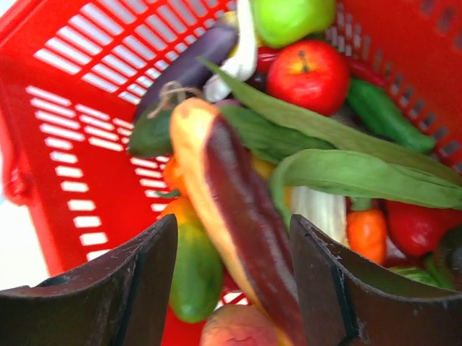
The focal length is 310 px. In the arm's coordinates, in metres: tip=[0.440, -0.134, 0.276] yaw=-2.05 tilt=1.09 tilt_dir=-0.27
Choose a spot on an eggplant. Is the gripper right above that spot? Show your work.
Eggplant: pixel (187, 72)
Spot straight below the gripper: (281, 224)
Offset right in the image: about -0.114 m
Offset up in the image: about 0.170 m
Image right, in the arm's axes = (cos(yaw), sin(yaw)) = (cos(-2.05), sin(-2.05)) = (-0.461, -0.887)
Image up, in the arm's axes = (-sin(yaw), cos(yaw)) = (0.887, -0.461)
Move = offset right * image right + offset up * image up = -0.114 * (-0.461, -0.887) + 0.170 * (0.887, -0.461) = (0.203, 0.023) m
Target = tip + move = (0.440, -0.134) + (0.203, 0.023) = (0.643, -0.111) m
Distance to move = sqrt(0.203^2 + 0.023^2) = 0.204 m
Lined up (within 0.02 m)? 0.204 >= 0.02, so no
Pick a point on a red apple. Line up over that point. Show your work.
Red apple: pixel (308, 76)
Spot straight below the gripper: (281, 224)
Offset right in the image: about 0.020 m
Offset up in the image: about 0.132 m
Image right, in the arm's axes = (cos(yaw), sin(yaw)) = (cos(-2.05), sin(-2.05)) = (-0.461, -0.887)
Image up, in the arm's axes = (-sin(yaw), cos(yaw)) = (0.887, -0.461)
Move = offset right * image right + offset up * image up = 0.020 * (-0.461, -0.887) + 0.132 * (0.887, -0.461) = (0.108, -0.079) m
Target = tip + move = (0.440, -0.134) + (0.108, -0.079) = (0.548, -0.213) m
Distance to move = sqrt(0.108^2 + (-0.079)^2) = 0.134 m
Lined up to begin with (within 0.02 m)? 0.134 >= 0.02, so no
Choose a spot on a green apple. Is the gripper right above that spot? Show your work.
Green apple: pixel (287, 19)
Spot straight below the gripper: (281, 224)
Offset right in the image: about 0.007 m
Offset up in the image: about 0.180 m
Image right, in the arm's axes = (cos(yaw), sin(yaw)) = (cos(-2.05), sin(-2.05)) = (-0.461, -0.887)
Image up, in the arm's axes = (-sin(yaw), cos(yaw)) = (0.887, -0.461)
Move = offset right * image right + offset up * image up = 0.007 * (-0.461, -0.887) + 0.180 * (0.887, -0.461) = (0.156, -0.089) m
Target = tip + move = (0.440, -0.134) + (0.156, -0.089) = (0.596, -0.223) m
Distance to move = sqrt(0.156^2 + (-0.089)^2) = 0.180 m
Lined up (within 0.02 m)? 0.180 >= 0.02, so no
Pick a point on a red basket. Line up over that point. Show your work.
Red basket: pixel (74, 54)
Spot straight below the gripper: (281, 224)
Offset right in the image: about -0.201 m
Offset up in the image: about 0.170 m
Image right, in the arm's axes = (cos(yaw), sin(yaw)) = (cos(-2.05), sin(-2.05)) = (-0.461, -0.887)
Image up, in the arm's axes = (-sin(yaw), cos(yaw)) = (0.887, -0.461)
Move = offset right * image right + offset up * image up = -0.201 * (-0.461, -0.887) + 0.170 * (0.887, -0.461) = (0.243, 0.100) m
Target = tip + move = (0.440, -0.134) + (0.243, 0.100) = (0.683, -0.034) m
Distance to move = sqrt(0.243^2 + 0.100^2) = 0.263 m
Lined up to begin with (within 0.02 m)? 0.263 >= 0.02, so no
